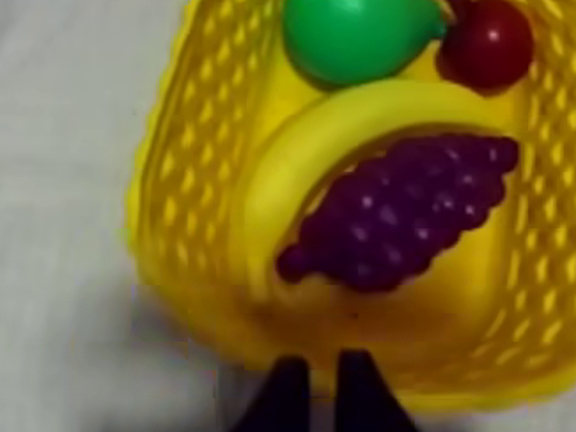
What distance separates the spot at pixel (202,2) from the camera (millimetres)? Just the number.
236
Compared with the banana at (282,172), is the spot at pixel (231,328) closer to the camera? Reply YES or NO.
YES
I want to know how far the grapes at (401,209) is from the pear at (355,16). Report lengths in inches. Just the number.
4
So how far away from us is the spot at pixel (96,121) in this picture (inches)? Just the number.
13
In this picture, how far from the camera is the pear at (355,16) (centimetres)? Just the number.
29
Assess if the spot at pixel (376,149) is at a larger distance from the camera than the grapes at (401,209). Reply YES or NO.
YES
